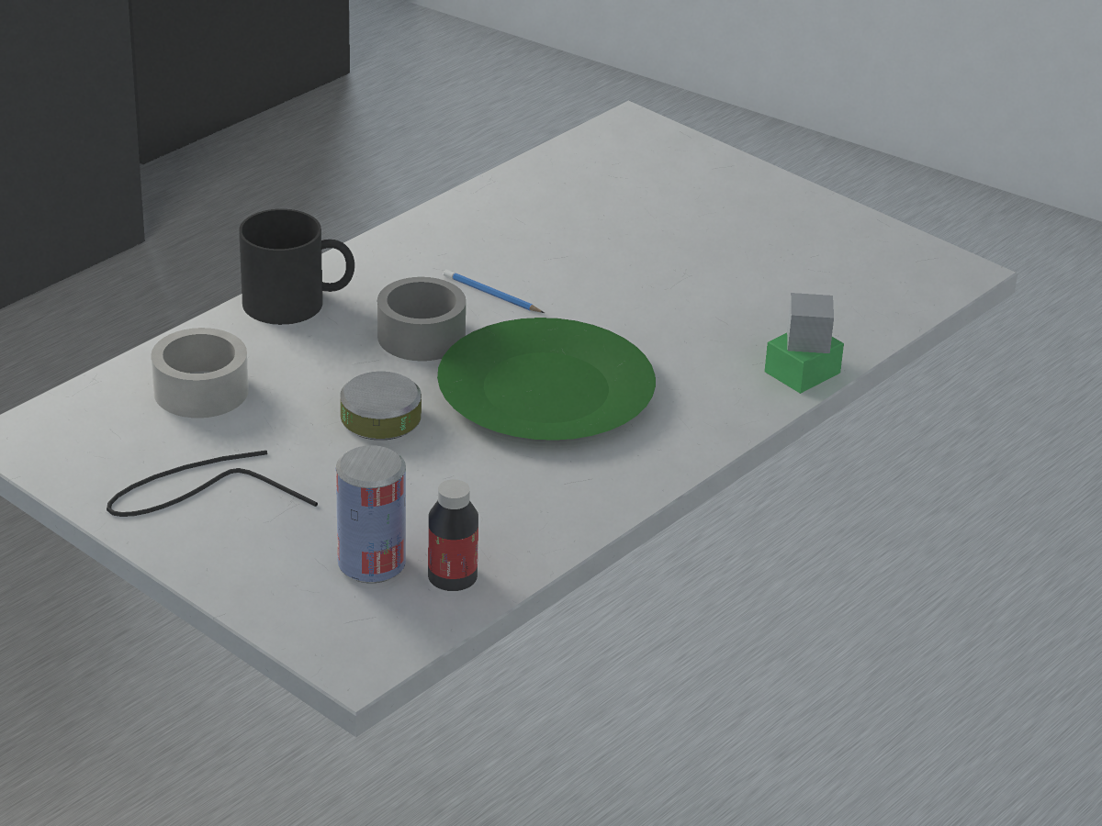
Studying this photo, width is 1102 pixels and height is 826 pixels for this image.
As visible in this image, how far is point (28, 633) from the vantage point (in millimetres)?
3724

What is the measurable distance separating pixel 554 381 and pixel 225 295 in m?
1.974

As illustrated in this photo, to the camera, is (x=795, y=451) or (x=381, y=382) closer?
(x=381, y=382)

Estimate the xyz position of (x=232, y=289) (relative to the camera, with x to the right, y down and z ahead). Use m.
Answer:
(-0.588, -0.228, 4.543)

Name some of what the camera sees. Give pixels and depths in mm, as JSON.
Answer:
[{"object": "block", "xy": [810, 323], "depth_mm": 2632}, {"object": "bottle", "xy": [453, 538], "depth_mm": 2326}]

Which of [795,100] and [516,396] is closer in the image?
[516,396]

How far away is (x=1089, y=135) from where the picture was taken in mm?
4783

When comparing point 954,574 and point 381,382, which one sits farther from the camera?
point 954,574

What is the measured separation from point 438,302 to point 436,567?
0.474 meters

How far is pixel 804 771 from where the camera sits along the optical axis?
11.594 ft

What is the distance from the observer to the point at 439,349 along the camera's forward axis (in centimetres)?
268.4

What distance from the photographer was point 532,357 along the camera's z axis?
8.836 ft

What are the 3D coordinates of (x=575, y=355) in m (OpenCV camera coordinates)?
(0.027, -0.063, 2.698)

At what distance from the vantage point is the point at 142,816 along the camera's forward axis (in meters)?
3.413

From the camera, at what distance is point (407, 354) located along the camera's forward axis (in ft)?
8.808

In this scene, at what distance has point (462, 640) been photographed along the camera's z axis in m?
2.304

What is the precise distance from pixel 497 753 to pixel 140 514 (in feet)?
3.980

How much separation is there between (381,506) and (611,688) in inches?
55.67
